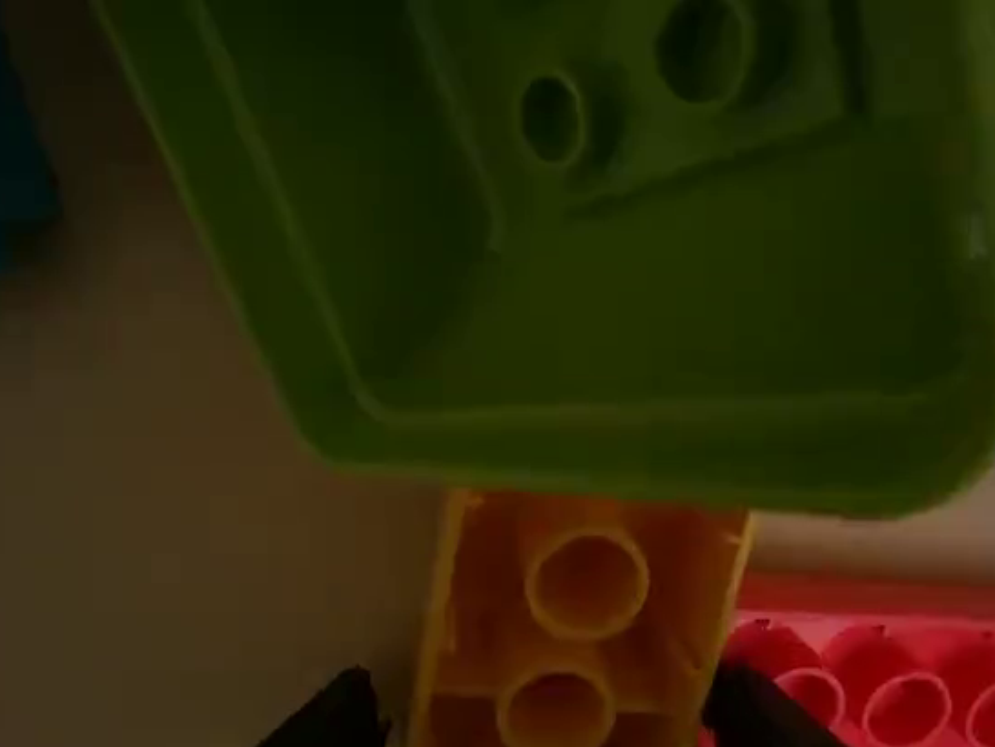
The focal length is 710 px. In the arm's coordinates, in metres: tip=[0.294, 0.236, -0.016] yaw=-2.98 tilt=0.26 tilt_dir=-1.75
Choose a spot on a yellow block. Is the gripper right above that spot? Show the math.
Yellow block: at (558, 716)
Going straight down, the gripper lands at: (549, 702)
Offset right in the picture: about 0.000 m
Offset up in the picture: about 0.006 m
Picture right, in the arm's axes = (cos(yaw), sin(yaw)) = (cos(-2.98), sin(-2.98)) = (-0.987, -0.161)
Picture up, in the arm's axes = (-sin(yaw), cos(yaw)) = (0.161, -0.987)
Move = offset right * picture right + offset up * picture up = 0.000 * (-0.987, -0.161) + 0.006 * (0.161, -0.987) = (0.001, -0.006) m
New position = tip + move = (0.294, 0.236) + (0.001, -0.006) = (0.295, 0.230) m
Distance to move = sqrt(0.001^2 + (-0.006)^2) = 0.006 m
Lined up (within 0.02 m)? 0.006 < 0.02, so yes
